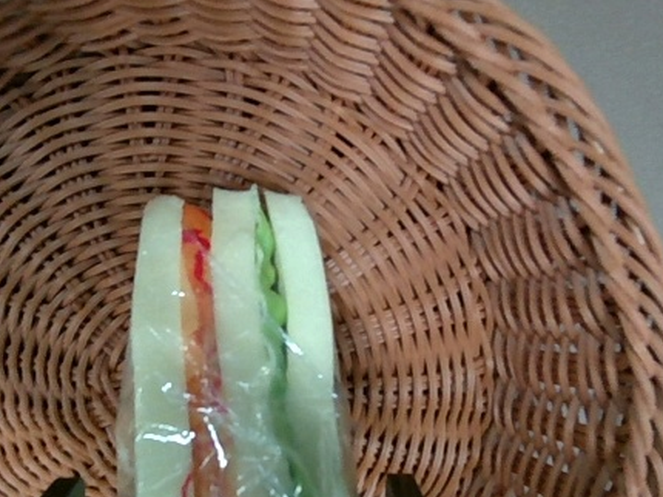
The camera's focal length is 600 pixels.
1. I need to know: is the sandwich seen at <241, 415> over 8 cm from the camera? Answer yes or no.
yes
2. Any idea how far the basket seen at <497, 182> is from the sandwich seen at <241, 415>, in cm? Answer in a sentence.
The segment joining the basket seen at <497, 182> and the sandwich seen at <241, 415> has a length of 9.6 cm.
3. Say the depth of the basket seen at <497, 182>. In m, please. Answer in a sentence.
From the lens, the basket seen at <497, 182> is about 0.172 m away.
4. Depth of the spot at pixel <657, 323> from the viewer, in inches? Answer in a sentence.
The camera is separated from the spot at pixel <657, 323> by 6.1 in.
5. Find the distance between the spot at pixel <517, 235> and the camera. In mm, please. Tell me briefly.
The depth of the spot at pixel <517, 235> is 177 mm.
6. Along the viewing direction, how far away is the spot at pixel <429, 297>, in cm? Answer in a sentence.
Looking through the camera, the spot at pixel <429, 297> is about 19.5 cm away.
